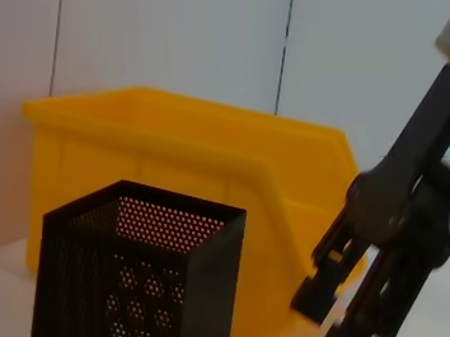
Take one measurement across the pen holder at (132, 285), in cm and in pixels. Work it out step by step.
Real size ≈ 9.4 cm
Edges: (38, 266), (236, 286)
Apparent size = √((236 - 38)² + (286 - 266)²) = 199 px
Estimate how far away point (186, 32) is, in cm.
75.3
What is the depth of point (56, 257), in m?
0.337
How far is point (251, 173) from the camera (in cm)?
44.4
